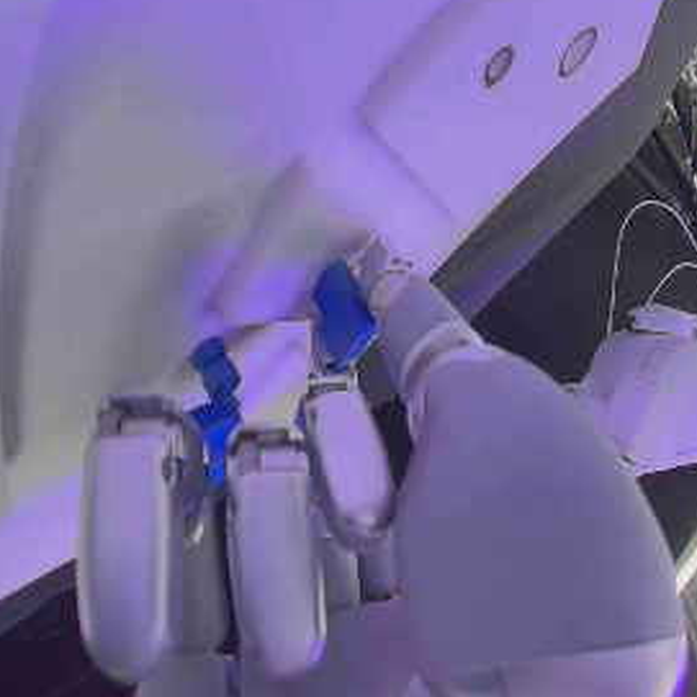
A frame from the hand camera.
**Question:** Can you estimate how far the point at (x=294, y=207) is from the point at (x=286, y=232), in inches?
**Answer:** 0.3 in

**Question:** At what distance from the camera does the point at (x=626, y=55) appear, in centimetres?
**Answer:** The point at (x=626, y=55) sits about 12.9 cm away.

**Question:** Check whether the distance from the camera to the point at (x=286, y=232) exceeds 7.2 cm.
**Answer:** Yes.

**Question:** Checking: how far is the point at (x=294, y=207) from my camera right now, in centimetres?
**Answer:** The point at (x=294, y=207) sits about 9.6 cm away.

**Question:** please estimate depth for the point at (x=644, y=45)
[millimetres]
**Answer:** Roughly 131 mm.

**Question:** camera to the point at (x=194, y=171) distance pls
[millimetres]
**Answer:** Its depth is about 72 mm.

